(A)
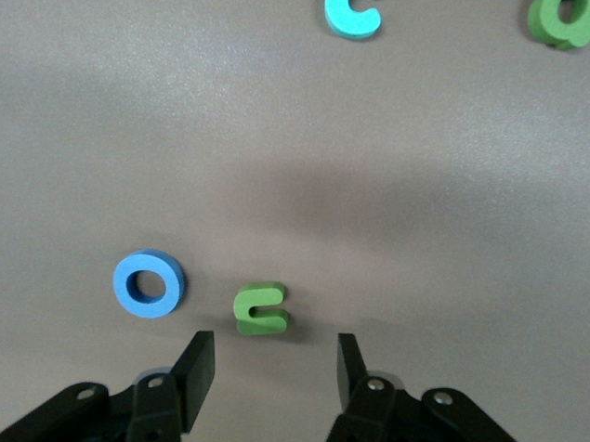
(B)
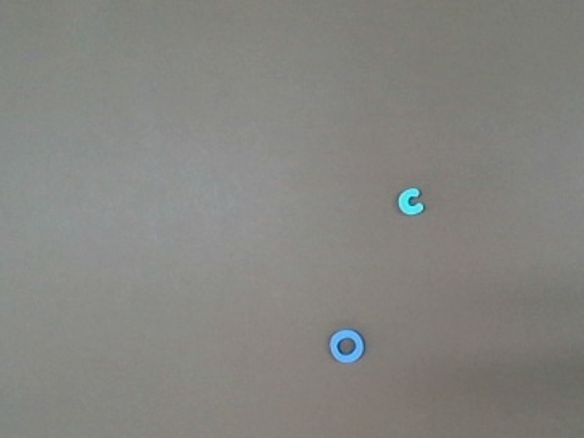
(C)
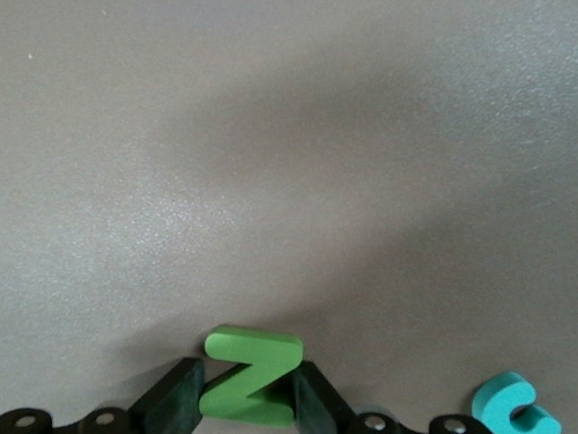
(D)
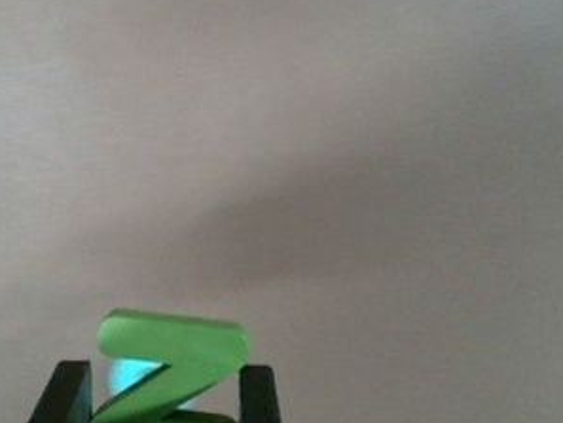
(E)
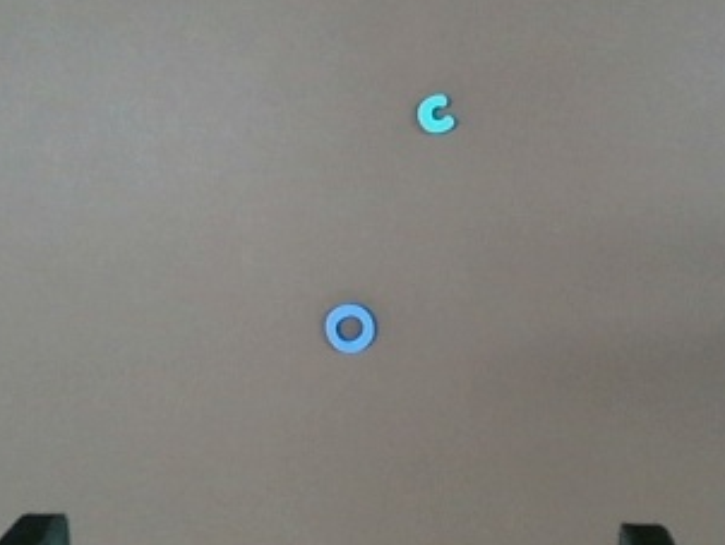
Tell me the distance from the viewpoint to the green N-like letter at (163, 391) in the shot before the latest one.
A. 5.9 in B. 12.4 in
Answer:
A
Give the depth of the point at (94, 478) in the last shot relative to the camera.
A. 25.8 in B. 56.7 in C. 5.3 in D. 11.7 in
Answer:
A
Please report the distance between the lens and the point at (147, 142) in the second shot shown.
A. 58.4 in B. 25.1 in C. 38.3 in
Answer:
B
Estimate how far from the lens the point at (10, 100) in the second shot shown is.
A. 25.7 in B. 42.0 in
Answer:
A
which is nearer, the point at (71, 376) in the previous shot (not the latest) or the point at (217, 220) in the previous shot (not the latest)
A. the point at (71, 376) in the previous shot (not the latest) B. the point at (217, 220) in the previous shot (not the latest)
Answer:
A
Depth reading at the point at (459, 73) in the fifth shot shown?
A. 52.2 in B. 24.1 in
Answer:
B
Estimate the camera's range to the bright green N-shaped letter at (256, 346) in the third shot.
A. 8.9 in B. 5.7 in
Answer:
B
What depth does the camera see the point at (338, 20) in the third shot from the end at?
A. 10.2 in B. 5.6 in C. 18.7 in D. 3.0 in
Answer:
B
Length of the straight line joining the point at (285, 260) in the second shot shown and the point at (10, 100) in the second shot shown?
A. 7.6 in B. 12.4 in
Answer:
B
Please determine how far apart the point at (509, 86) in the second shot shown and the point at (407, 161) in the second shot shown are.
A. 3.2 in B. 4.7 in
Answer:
B
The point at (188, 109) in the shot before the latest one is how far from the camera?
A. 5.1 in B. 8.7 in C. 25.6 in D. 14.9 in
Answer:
B
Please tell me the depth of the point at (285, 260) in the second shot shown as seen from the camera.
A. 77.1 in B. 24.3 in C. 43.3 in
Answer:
B
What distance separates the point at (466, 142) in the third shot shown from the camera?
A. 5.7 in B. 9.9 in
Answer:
A
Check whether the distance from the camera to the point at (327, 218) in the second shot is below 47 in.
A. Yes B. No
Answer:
A
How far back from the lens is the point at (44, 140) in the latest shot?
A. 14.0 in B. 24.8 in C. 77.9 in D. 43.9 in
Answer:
B
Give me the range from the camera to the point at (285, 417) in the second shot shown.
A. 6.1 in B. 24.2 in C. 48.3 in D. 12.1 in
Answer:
B
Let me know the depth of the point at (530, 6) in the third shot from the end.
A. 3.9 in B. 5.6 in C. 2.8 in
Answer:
B
